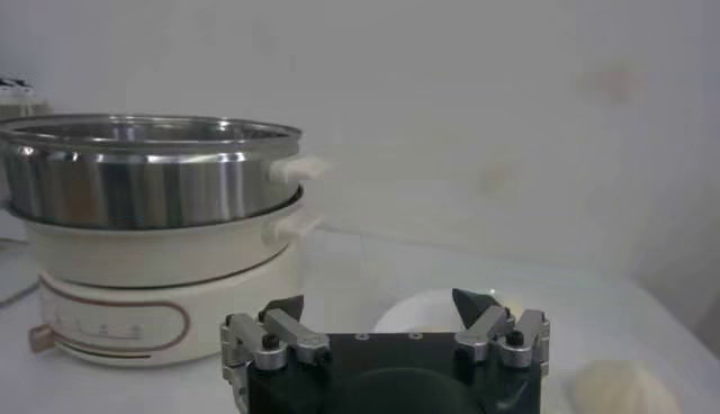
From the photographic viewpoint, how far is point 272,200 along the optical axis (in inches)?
15.11

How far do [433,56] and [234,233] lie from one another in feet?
1.541

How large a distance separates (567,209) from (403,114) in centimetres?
33.8

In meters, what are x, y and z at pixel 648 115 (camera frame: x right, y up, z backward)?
(0.455, 0.157, -0.584)

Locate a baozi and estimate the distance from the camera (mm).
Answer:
(624, 388), 343 mm

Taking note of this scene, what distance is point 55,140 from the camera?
0.957 ft

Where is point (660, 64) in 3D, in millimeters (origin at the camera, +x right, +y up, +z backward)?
(457, 228, -562)

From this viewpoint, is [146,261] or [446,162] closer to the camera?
[146,261]

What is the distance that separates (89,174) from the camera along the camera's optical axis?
28.8 centimetres

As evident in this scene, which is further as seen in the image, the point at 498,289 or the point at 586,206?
the point at 586,206

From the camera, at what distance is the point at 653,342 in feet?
1.552

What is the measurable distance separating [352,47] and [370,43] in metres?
0.034

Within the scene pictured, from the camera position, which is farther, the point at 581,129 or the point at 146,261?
the point at 581,129

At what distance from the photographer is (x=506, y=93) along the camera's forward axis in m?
0.622

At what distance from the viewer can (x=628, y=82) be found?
0.578m

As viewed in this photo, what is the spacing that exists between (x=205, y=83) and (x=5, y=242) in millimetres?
437

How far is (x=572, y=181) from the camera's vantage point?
0.638 metres

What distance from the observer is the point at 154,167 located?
298 mm
